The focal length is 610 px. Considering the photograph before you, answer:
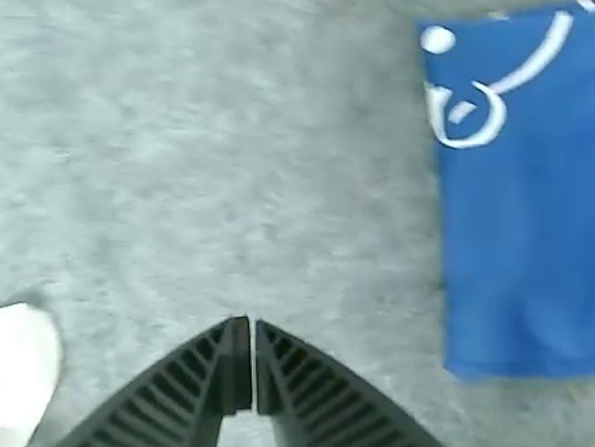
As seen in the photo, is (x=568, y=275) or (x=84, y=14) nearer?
(x=568, y=275)

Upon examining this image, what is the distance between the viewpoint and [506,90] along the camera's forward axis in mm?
256

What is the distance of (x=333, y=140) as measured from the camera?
0.905 ft

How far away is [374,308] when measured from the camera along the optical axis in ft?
0.900

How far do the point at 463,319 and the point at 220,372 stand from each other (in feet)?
0.554

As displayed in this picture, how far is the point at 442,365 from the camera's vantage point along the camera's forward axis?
273 millimetres

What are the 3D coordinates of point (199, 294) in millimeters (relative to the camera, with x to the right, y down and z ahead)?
(-45, 33, 279)

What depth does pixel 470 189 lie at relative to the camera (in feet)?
0.853

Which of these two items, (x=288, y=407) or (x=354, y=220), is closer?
(x=288, y=407)

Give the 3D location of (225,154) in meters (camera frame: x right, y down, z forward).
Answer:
(-0.033, -0.032, 0.279)

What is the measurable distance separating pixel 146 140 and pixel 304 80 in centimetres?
7.8

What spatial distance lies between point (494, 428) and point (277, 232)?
130 millimetres

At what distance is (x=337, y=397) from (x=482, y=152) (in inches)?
7.09

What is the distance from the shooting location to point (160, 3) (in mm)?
280

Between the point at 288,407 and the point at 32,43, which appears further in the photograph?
the point at 32,43

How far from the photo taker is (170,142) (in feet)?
0.920

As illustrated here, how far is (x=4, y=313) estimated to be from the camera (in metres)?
0.285

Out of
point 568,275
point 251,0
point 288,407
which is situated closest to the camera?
point 288,407

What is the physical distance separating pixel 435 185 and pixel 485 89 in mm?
45

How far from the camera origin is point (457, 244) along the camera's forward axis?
263 millimetres

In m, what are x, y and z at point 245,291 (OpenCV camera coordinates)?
(-0.024, 0.031, 0.278)

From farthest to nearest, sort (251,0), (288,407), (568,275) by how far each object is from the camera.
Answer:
(251,0) > (568,275) > (288,407)

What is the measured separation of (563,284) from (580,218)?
2.8 centimetres
